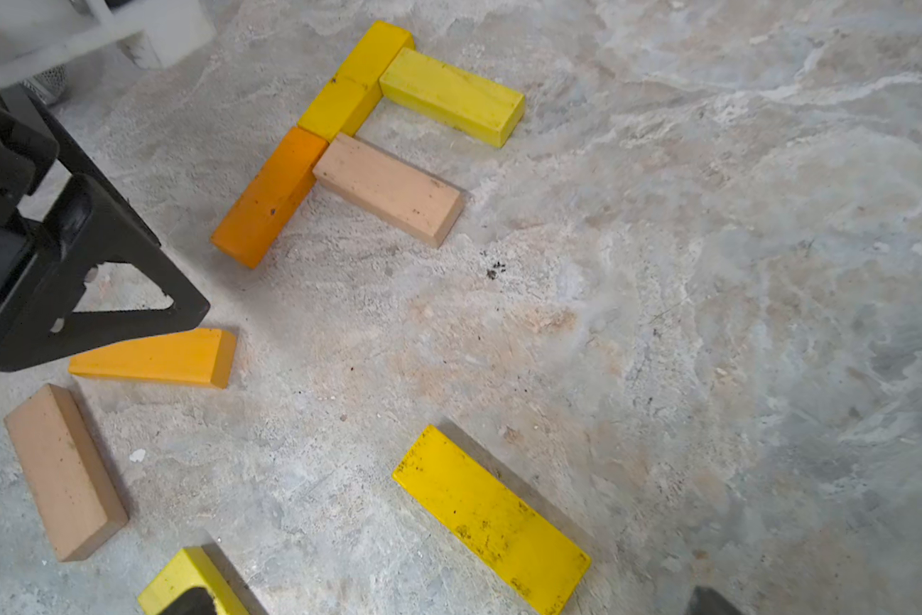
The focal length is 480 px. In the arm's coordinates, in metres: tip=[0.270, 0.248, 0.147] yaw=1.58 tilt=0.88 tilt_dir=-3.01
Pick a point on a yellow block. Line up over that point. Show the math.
Yellow block: at (489, 521)
Going straight down, the gripper lands at: (487, 580)
Error right in the image ≈ 0.003 m
Error up in the image ≈ 0.023 m
Image right, in the arm's axes = (cos(yaw), sin(yaw)) = (cos(1.58), sin(1.58)) = (-0.009, 1.000)
Image up, in the arm's axes = (-sin(yaw), cos(yaw)) = (-1.000, -0.009)
Move = error right × image right + error up × image up = 0.003 × (-0.009, 1.000) + 0.023 × (-1.000, -0.009) = (-0.023, 0.003) m
Target = tip + move = (0.270, 0.248) + (-0.023, 0.003) = (0.247, 0.251) m
Distance to move = √((-0.023)² + 0.003²) = 0.023 m
Lined up already (within 0.02 m)? 0.023 ≥ 0.02, so no
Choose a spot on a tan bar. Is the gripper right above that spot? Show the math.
Tan bar: at (389, 187)
Going straight down, the gripper lands at: (487, 580)
Error right in the image ≈ -0.050 m
Error up in the image ≈ 0.194 m
Image right, in the arm's axes = (cos(yaw), sin(yaw)) = (cos(1.58), sin(1.58)) = (-0.009, 1.000)
Image up, in the arm's axes = (-sin(yaw), cos(yaw)) = (-1.000, -0.009)
Move = error right × image right + error up × image up = -0.050 × (-0.009, 1.000) + 0.194 × (-1.000, -0.009) = (-0.194, -0.052) m
Target = tip + move = (0.270, 0.248) + (-0.194, -0.052) = (0.076, 0.196) m
Distance to move = √((-0.194)² + (-0.052)²) = 0.201 m
Lined up (within 0.02 m)? 0.201 ≥ 0.02, so no
